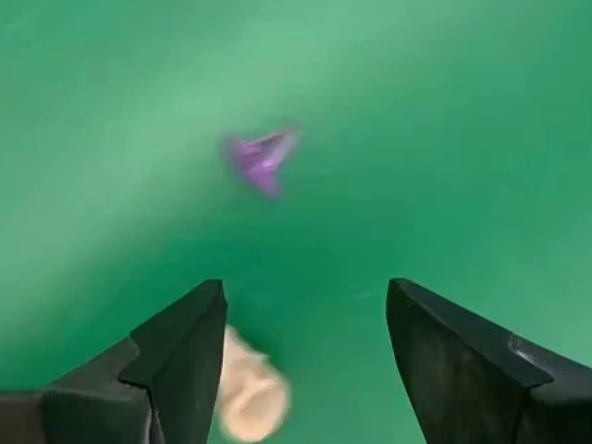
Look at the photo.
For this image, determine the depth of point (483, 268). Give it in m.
0.125
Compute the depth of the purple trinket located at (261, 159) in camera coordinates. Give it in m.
0.103
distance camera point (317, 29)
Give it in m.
0.110
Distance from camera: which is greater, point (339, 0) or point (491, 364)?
point (339, 0)
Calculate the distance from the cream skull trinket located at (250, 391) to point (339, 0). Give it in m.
0.098
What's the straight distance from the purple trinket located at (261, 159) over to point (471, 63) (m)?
0.064
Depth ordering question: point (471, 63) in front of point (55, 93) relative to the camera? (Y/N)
N.
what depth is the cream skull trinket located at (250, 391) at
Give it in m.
0.105
